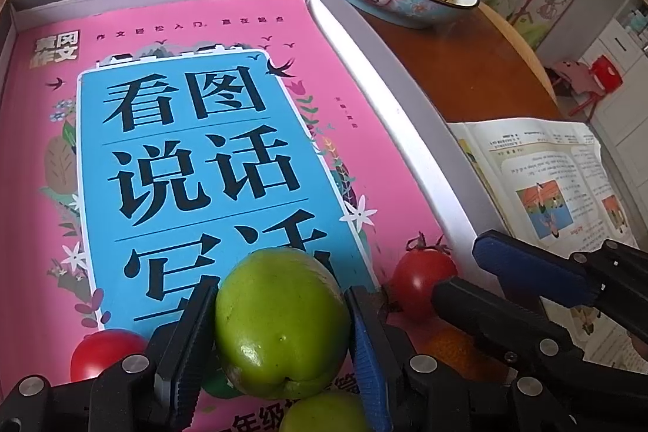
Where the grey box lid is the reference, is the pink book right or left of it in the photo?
Left.
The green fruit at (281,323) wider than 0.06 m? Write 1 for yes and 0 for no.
0
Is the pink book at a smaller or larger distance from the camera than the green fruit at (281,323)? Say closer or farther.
Farther.
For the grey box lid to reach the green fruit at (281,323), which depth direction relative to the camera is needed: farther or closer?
Closer.
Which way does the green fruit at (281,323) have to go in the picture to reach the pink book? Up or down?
Up.
